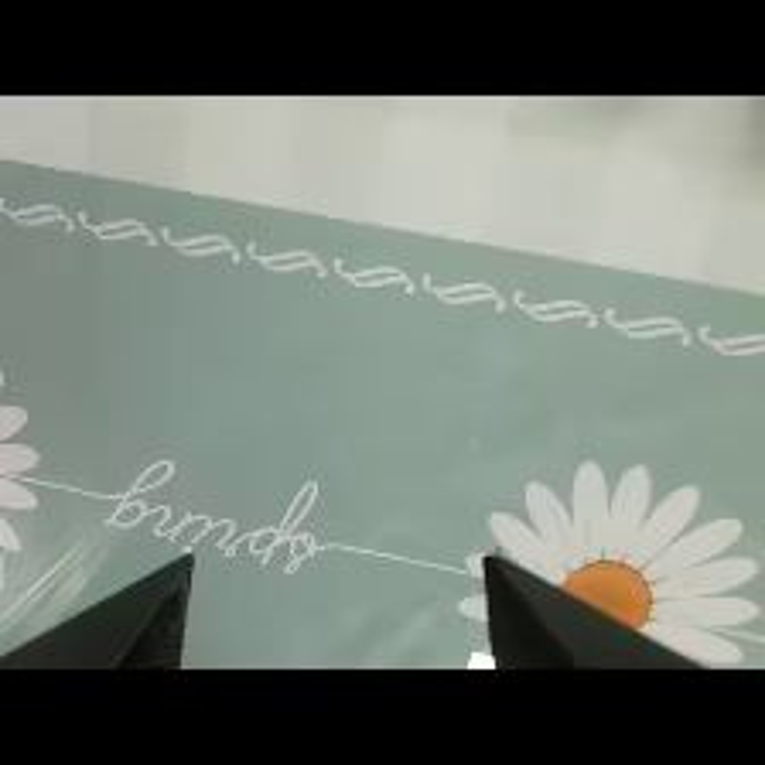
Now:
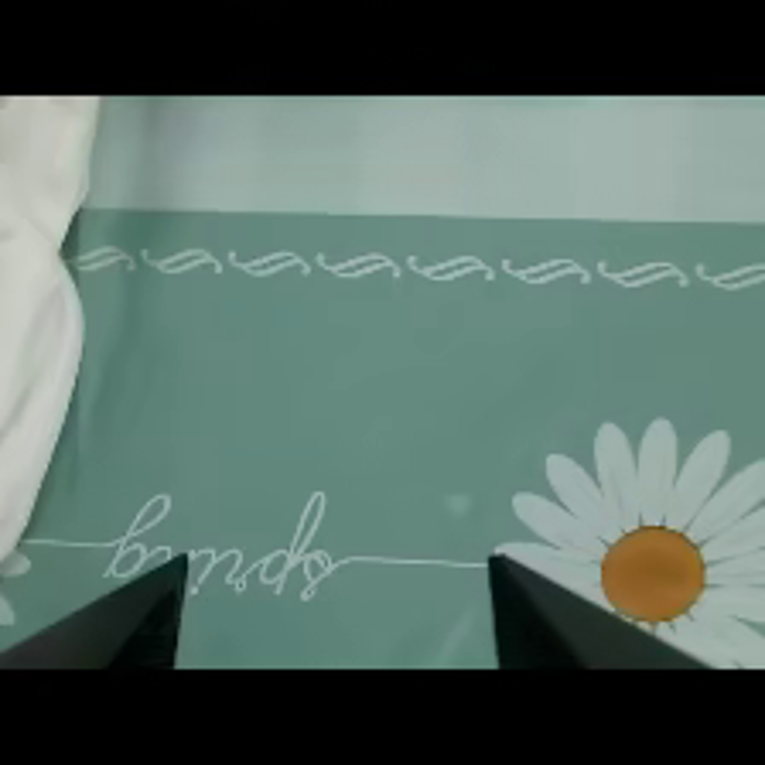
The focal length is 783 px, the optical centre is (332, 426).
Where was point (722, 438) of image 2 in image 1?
[693, 493]
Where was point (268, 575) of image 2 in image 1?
[256, 547]
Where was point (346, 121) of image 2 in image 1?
[380, 128]
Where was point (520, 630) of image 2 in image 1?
on the gripper
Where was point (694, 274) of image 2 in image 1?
[698, 335]
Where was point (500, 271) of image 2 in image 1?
[510, 303]
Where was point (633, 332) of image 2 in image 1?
[630, 383]
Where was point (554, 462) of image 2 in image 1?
[534, 490]
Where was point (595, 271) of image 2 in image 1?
[603, 317]
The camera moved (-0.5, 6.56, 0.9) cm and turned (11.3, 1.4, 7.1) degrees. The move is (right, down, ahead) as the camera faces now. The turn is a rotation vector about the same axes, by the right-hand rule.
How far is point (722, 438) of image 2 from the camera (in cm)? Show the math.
Match in image 1: (693, 493)
Lens distortion: small
Without the rotation = (693, 493) rotated by (-11.3, -1.4, -7.1) degrees = (696, 605)
Parallax in y = 605 - 438 = 167 px
Pixels from centre = 605 - 426 = 179 px
Depth = (focal length × move down - pixels from centre × move ahead) / parallax = (783 × 6.56 - 179 × 0.9) / 167 = (5136.48 - 161.1) / 167 = 4975.38 / 167 = 29.8 cm
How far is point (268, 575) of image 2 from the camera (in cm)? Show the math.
Match in image 1: (256, 547)
Lens distortion: small
Without the rotation = (256, 547) rotated by (-11.3, -1.4, -7.1) degrees = (258, 723)
Parallax in y = 723 - 575 = 148 px
Pixels from centre = 723 - 426 = 297 px
Depth = (focal length × move down - pixels from centre × move ahead) / parallax = (783 × 6.56 - 297 × 0.9) / 148 = (5136.48 - 267.3) / 148 = 4869.18 / 148 = 32.9 cm
